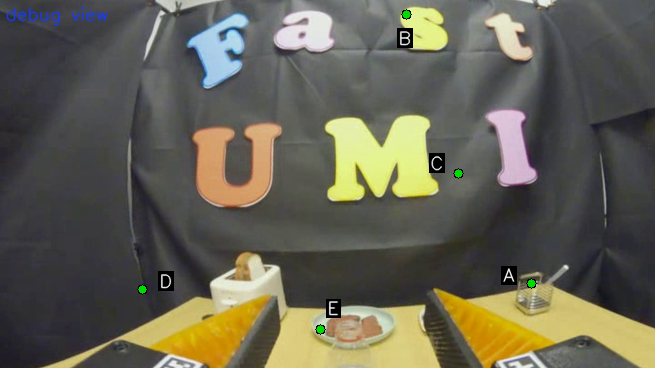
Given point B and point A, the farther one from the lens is point B.
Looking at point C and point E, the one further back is point C.
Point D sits 35 in from the camera.
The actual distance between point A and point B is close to 46 in.
